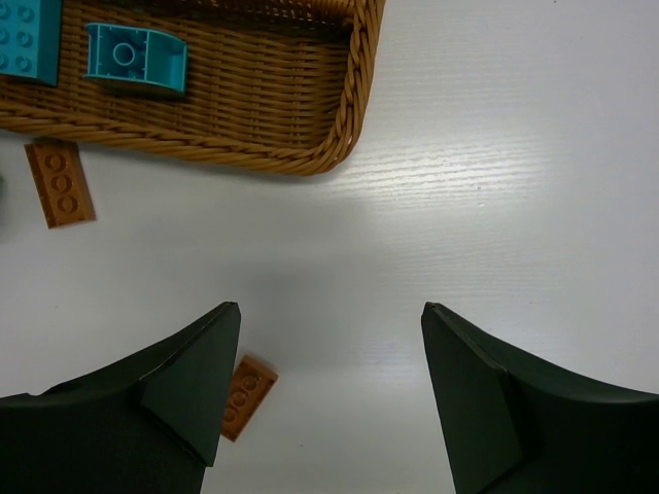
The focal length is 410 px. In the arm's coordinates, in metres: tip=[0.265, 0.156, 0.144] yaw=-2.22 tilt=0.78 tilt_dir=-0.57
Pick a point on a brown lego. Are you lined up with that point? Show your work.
Brown lego: pixel (54, 159)
Spot straight below the gripper: (346, 263)
Error right in the image ≈ -0.218 m
Error up in the image ≈ 0.079 m
Image right, in the arm's axes = (cos(yaw), sin(yaw)) = (cos(-2.22), sin(-2.22)) = (-0.605, -0.797)
Image up, in the arm's axes = (-sin(yaw), cos(yaw)) = (0.797, -0.605)
Move = error right × image right + error up × image up = -0.218 × (-0.605, -0.797) + 0.079 × (0.797, -0.605) = (0.195, 0.126) m
Target = tip + move = (0.265, 0.156) + (0.195, 0.126) = (0.460, 0.282) m
Length of the move = √(0.195² + 0.126²) = 0.232 m
Lined up (within 0.02 m)? 0.232 ≥ 0.02, so no
